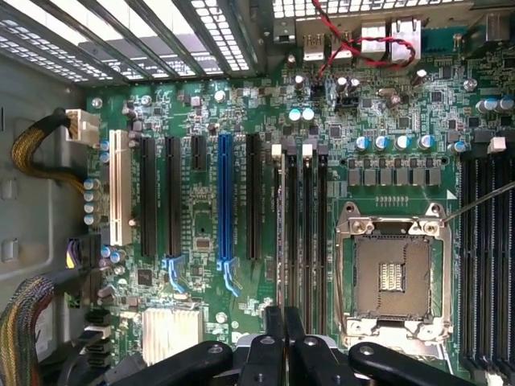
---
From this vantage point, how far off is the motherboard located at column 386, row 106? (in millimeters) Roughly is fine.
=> 217
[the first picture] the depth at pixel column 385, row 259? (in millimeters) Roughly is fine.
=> 219
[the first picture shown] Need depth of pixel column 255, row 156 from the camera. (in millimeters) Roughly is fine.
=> 225
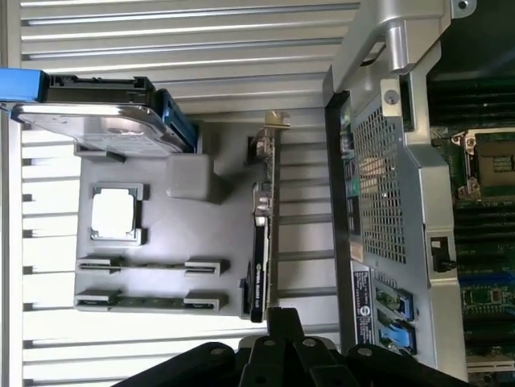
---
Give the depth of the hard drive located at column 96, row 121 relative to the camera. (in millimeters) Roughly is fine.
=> 212
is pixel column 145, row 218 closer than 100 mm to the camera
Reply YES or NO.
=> NO
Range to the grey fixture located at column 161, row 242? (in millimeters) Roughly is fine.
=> 338
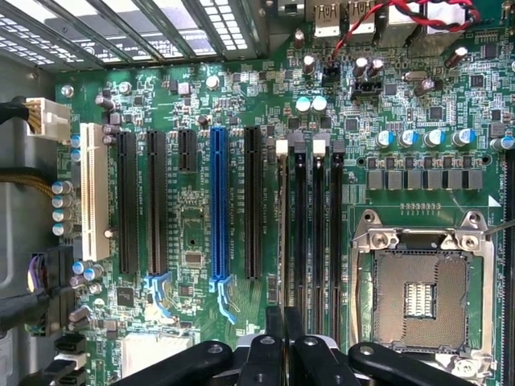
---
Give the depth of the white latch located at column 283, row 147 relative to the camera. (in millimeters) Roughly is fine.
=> 177
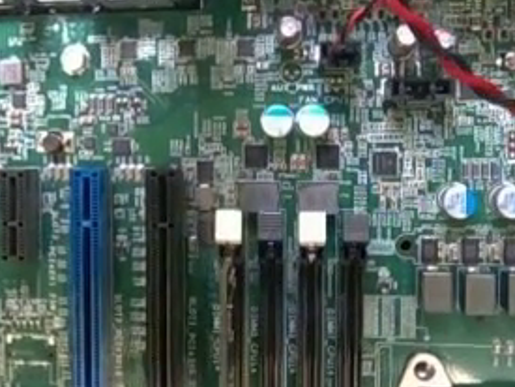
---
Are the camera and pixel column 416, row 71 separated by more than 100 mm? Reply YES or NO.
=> YES
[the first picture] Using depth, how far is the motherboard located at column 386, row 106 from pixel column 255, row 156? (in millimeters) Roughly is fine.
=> 97
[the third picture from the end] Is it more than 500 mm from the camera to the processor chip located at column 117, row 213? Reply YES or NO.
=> NO
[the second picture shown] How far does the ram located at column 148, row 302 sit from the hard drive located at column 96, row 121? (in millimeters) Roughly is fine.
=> 196
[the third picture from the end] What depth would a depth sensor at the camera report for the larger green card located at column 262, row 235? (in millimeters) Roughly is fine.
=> 266
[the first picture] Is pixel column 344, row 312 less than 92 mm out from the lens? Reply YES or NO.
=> NO
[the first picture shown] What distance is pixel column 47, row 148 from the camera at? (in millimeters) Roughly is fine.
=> 222
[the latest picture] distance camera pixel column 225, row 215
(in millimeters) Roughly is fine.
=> 183
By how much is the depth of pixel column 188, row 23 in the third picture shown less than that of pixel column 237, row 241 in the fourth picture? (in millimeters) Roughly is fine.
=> 30
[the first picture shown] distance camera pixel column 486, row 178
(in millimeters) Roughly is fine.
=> 206
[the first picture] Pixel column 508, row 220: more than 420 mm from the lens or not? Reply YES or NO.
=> NO
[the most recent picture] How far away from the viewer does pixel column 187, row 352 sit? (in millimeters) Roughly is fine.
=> 204
